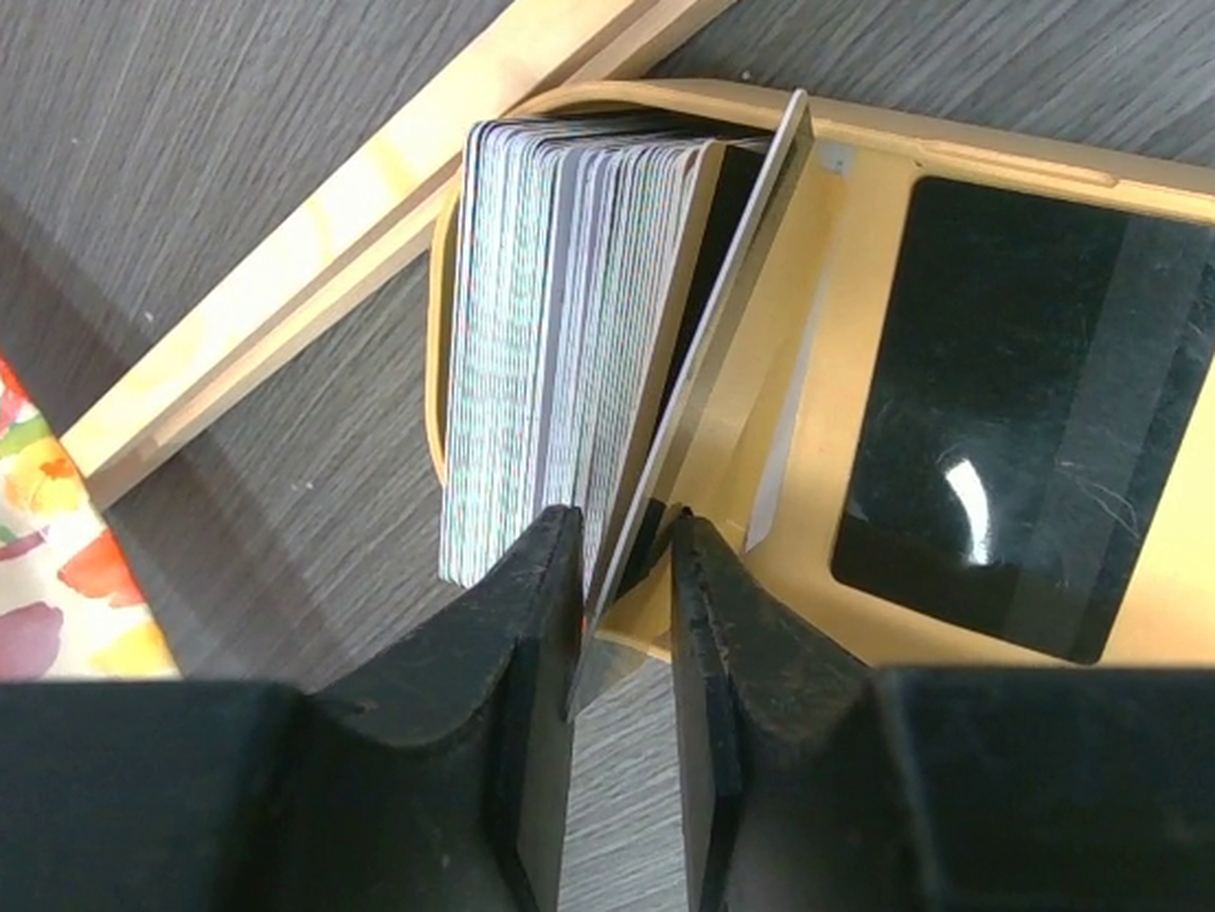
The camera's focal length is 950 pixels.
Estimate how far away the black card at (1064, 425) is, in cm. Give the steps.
True span ≈ 5.3 cm
Edges: (871, 382), (1175, 450)
Span in the image = √((1175 − 871)² + (450 − 382)²) = 312 px
Depth = focal length × true span ÷ span in the image = 950 × 5.3 ÷ 312 = 16.1 cm
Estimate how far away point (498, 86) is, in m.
0.157
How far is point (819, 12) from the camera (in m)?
0.171
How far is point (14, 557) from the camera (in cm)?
23.9
